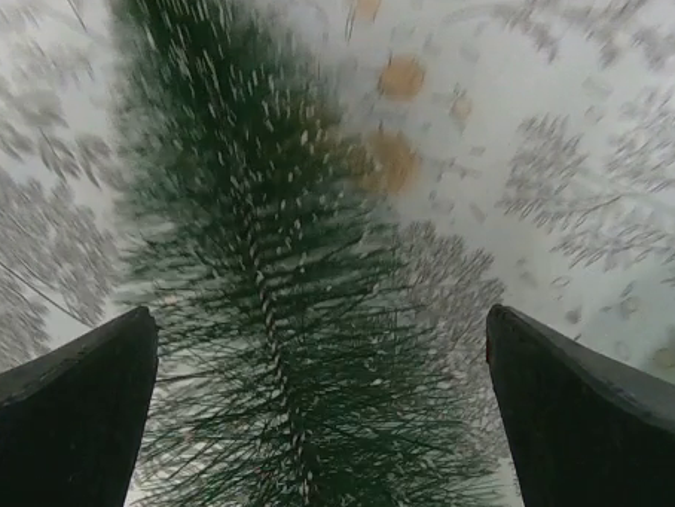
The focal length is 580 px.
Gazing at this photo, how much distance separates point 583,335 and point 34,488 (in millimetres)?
223

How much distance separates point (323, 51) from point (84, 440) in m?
0.205

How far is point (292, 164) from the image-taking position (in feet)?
0.867

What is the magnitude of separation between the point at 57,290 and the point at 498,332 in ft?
0.727

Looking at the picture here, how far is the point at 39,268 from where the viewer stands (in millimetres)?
280

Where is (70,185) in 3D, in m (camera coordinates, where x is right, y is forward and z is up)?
(-0.129, 0.277, 0.033)

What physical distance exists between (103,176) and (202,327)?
3.42 inches

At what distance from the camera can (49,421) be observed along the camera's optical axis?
0.091 m

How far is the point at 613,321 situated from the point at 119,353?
0.682 feet

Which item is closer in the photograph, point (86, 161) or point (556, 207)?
point (556, 207)

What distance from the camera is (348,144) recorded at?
261mm

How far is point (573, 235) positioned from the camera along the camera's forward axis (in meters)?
0.251

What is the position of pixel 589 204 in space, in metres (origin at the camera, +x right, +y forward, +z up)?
(0.108, 0.250, 0.021)

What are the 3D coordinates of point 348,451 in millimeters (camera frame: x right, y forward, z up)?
(5, 264, -89)

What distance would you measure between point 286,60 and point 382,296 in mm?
116

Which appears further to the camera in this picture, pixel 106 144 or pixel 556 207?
pixel 106 144

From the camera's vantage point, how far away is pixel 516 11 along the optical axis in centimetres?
25.1

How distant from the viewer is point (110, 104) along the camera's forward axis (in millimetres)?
274

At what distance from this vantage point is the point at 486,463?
257 mm

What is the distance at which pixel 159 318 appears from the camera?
0.896ft
